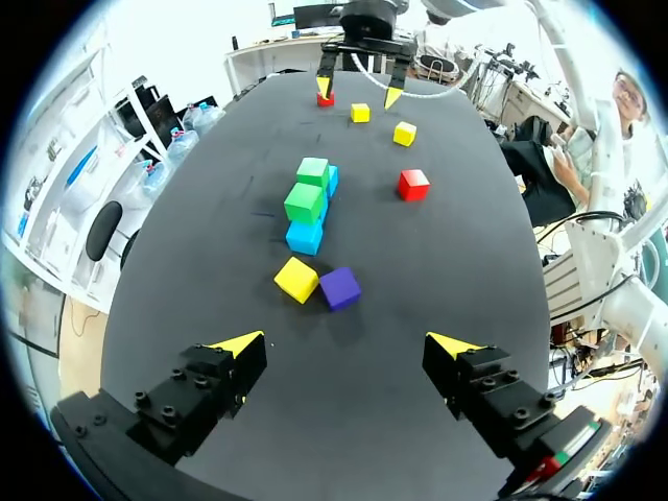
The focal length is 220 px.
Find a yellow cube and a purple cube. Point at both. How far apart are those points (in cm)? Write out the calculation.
Yellow cube: pixel (297, 279), depth ≈ 20.3 cm
Purple cube: pixel (339, 286), depth ≈ 20.0 cm
Gap in the image plane ≈ 4.0 cm
Depth gap = 20.3 - 20.0 = 0.3 cm
Total distance = √(gap in the image plane² + depth gap²) = √(4.0² + 0.3²) = 4.0 cm
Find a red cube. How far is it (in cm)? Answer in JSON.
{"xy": [413, 183], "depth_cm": 25.6}
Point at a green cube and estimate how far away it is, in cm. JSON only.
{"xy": [305, 200], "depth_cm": 20.7}
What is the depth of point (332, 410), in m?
0.17
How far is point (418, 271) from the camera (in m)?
0.24
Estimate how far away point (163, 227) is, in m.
0.27
